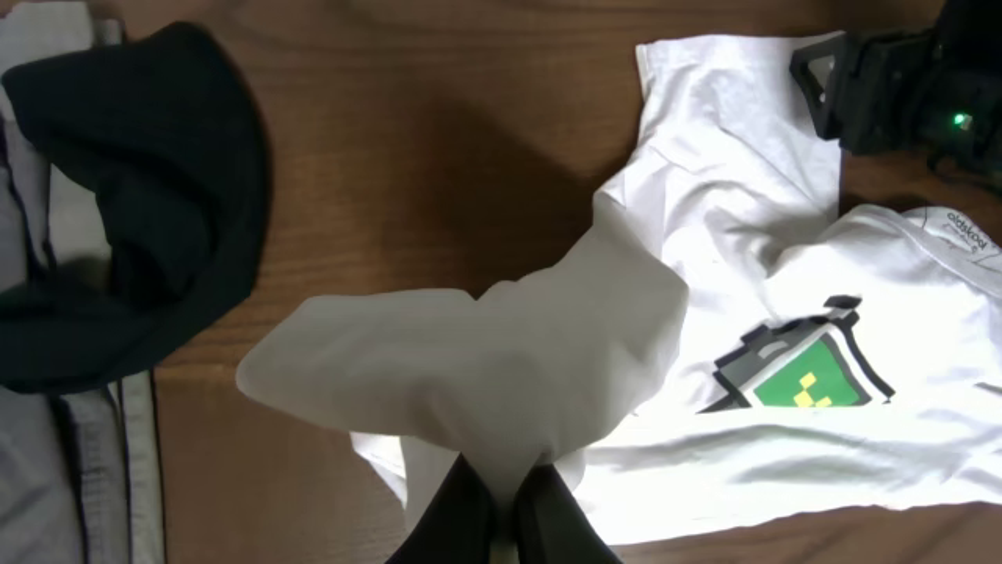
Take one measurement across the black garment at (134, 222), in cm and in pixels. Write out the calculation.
Real size: about 21.4 cm
Edge pixels: (132, 373), (137, 42)
Apparent size = sqrt((137 - 132)^2 + (373 - 42)^2) = 331 px
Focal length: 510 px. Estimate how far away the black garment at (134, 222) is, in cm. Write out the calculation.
Depth = focal length * real size / apparent size = 510 * 21.4 / 331 = 33.0 cm
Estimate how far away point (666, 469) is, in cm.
33.8
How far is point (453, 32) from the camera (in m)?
0.369
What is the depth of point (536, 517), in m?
0.063
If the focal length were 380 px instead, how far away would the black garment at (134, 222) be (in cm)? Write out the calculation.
Depth = focal length * real size / apparent size = 380 * 21.4 / 331 = 24.6 cm
